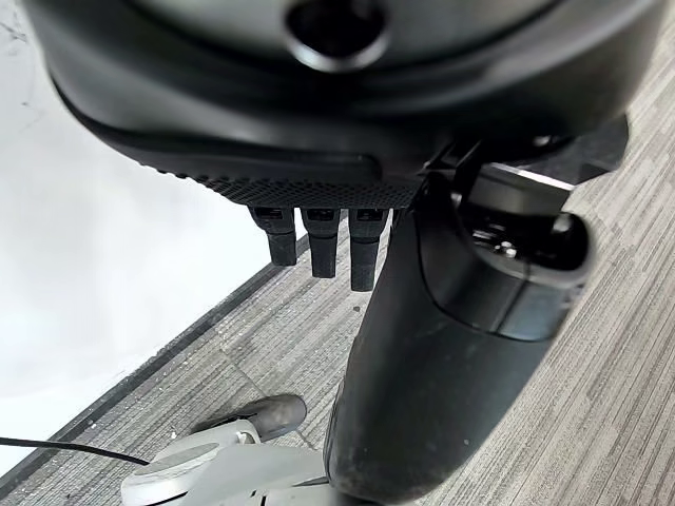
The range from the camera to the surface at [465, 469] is 25.1 inches.
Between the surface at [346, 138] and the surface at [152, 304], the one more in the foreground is the surface at [346, 138].
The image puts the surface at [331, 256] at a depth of 6.5 inches.
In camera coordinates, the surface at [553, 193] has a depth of 2.2 inches.
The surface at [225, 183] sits 2.8 inches from the camera.
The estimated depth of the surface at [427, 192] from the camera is 2.4 inches.
